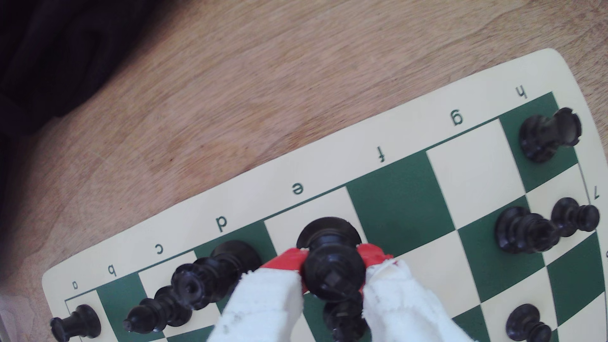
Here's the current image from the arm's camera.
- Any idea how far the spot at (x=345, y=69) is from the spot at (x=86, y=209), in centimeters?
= 16.0
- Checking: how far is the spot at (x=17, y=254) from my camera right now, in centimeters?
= 19.4
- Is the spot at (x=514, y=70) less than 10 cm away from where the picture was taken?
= No
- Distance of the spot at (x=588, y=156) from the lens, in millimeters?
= 152
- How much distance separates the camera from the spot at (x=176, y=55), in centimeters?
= 18.2
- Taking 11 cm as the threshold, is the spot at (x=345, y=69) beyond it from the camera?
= Yes
